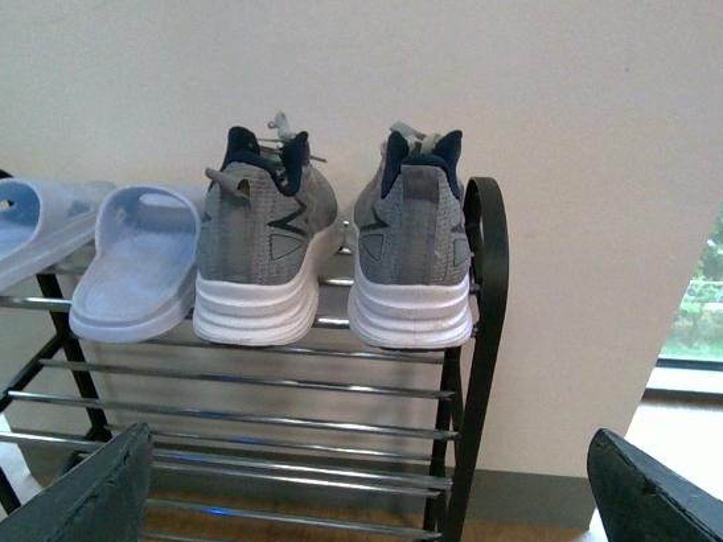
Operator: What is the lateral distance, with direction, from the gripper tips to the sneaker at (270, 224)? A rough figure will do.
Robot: Left by 5 cm
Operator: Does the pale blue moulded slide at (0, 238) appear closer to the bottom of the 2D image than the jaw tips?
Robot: No
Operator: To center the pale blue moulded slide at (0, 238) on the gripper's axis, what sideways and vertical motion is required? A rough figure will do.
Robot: Left by 28 cm, down by 9 cm
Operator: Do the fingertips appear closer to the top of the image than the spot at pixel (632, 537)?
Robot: Yes
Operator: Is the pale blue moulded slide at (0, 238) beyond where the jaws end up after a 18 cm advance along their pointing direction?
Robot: Yes
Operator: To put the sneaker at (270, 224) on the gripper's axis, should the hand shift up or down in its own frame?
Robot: Down
